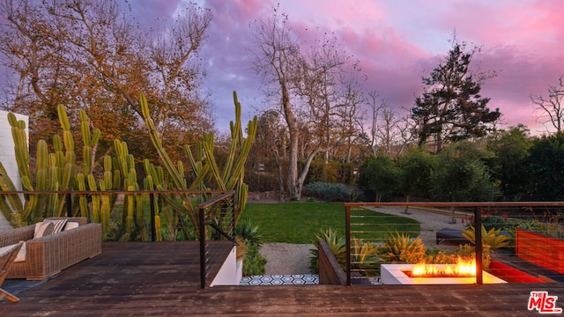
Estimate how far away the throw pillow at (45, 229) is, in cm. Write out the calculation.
Edges: (34, 233), (54, 227)
Real size ≈ 28.9 cm
Size in pixels = √((54 − 34)² + (233 − 227)²) = 21 px
Focal length ≈ 290 px
Depth = focal length × real size / size in pixels = 290 × 28.9 / 21 = 399.1 cm
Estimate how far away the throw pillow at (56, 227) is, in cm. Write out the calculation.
Edges: (44, 221), (67, 220)
Real size ≈ 31.6 cm
Size in pixels = √((67 − 44)² + (221 − 220)²) = 23 px
Depth = focal length × real size / size in pixels = 290 × 31.6 / 23 = 398.4 cm
